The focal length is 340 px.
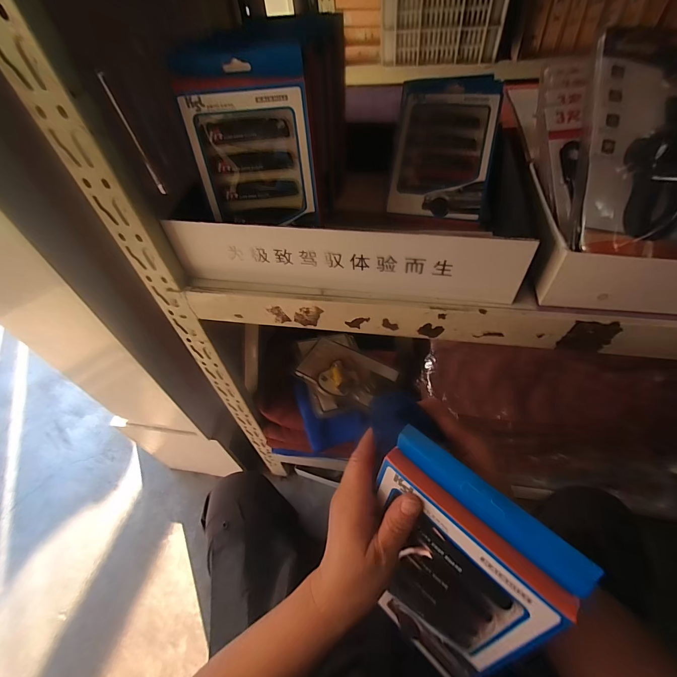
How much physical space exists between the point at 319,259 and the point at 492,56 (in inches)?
40.42

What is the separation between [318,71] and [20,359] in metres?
1.611

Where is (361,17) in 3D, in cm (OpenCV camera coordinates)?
(7.0, -98.3, 104.7)

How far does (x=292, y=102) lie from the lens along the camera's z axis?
331mm

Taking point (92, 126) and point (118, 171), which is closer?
point (92, 126)

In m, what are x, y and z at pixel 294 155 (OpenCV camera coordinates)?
(-0.047, -0.196, 0.367)

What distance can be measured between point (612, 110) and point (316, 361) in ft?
1.784

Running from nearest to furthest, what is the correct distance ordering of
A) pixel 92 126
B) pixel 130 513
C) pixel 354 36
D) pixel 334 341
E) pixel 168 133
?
pixel 92 126, pixel 168 133, pixel 334 341, pixel 130 513, pixel 354 36

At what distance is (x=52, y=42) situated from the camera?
25.1 centimetres

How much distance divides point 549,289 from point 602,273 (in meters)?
0.044

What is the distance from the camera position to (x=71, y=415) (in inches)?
45.45

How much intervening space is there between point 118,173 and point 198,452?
908 millimetres

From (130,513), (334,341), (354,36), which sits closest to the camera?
(334,341)

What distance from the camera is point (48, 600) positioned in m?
0.830

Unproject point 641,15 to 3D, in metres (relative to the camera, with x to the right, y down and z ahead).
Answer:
(0.793, -0.844, 0.893)

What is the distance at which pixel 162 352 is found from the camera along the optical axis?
606 mm

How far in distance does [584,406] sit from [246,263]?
703 mm

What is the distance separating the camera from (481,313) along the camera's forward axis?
0.368 m

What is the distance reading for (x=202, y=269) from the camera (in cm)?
42.0

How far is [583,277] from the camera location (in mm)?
329

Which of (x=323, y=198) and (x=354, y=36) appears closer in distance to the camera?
(x=323, y=198)

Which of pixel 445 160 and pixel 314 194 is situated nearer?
pixel 314 194

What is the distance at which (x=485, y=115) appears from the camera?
1.498ft
